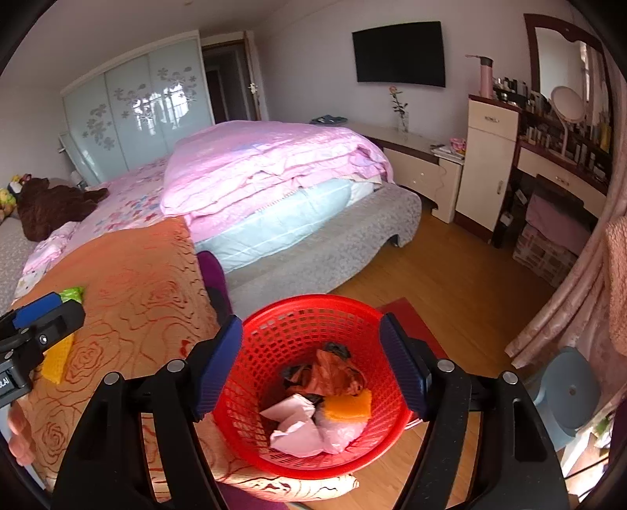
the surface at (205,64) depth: 266.5 cm
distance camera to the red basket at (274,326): 28.5 cm
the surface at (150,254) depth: 31.5 cm
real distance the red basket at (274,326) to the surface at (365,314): 10.9 cm
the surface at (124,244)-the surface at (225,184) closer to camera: the surface at (124,244)
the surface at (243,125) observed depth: 149.7 cm
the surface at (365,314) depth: 26.3 cm
